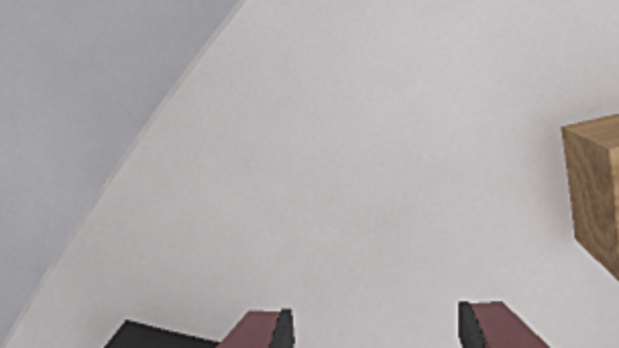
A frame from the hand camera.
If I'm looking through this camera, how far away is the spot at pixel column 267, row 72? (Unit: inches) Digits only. 5.8
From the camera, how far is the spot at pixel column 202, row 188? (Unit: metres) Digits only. 0.157
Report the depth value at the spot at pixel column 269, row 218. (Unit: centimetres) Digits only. 15.8
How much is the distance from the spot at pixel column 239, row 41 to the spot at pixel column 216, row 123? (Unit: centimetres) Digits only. 2.2
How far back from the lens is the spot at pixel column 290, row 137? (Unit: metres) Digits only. 0.152
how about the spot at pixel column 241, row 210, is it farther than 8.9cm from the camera yep
